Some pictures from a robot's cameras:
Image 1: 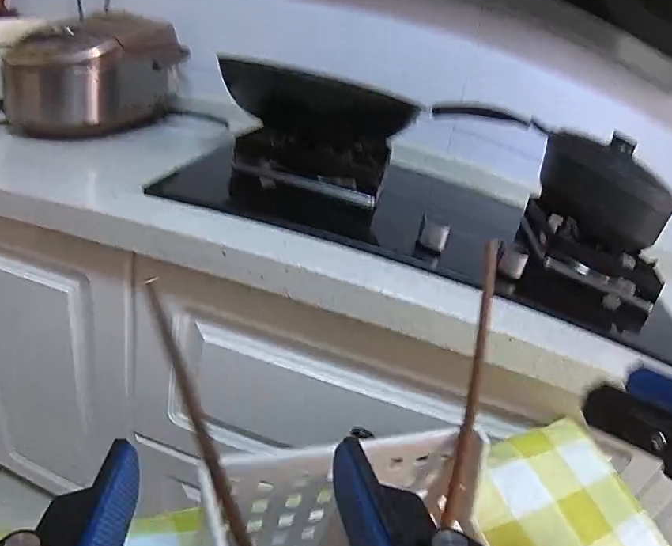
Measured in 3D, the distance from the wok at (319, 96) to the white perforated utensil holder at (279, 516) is 51.4 cm.
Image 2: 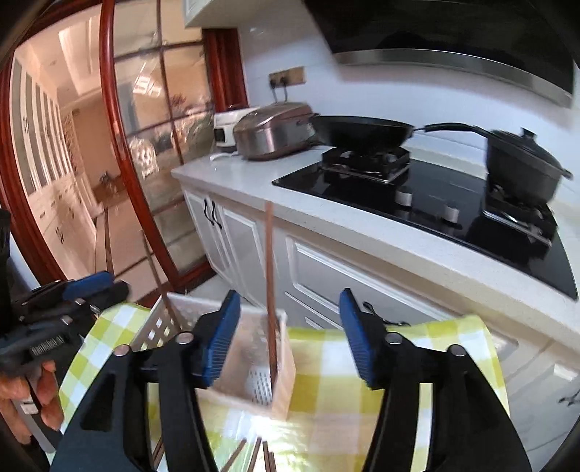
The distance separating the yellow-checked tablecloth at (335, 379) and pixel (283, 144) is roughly 79.2 cm.
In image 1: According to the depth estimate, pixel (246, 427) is 61.7 cm from the camera.
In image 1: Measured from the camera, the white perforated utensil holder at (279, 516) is 21.0 cm away.
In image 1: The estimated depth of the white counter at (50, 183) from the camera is 53.3 cm.
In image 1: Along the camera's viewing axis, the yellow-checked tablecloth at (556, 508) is 39.1 cm out.
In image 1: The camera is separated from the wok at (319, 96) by 59.6 cm.
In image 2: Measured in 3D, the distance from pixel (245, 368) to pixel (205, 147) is 140.7 cm.
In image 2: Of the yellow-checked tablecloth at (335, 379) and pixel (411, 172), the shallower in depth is the yellow-checked tablecloth at (335, 379).
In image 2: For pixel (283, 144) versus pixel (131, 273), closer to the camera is pixel (283, 144).
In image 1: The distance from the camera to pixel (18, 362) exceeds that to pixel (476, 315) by 19.5 cm.
